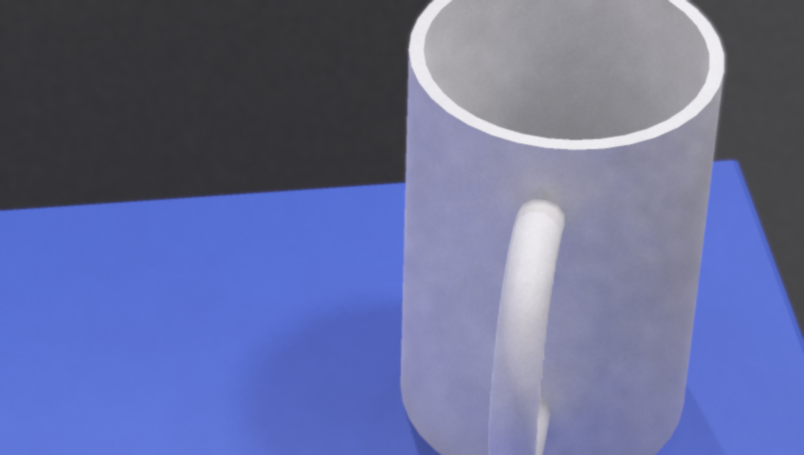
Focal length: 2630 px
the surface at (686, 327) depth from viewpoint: 589 mm.
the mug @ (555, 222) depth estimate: 535 mm.
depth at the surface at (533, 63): 596 mm.
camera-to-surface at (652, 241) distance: 555 mm.
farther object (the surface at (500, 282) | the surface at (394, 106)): The surface at (394, 106).
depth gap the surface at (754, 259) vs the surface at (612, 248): 106 mm.
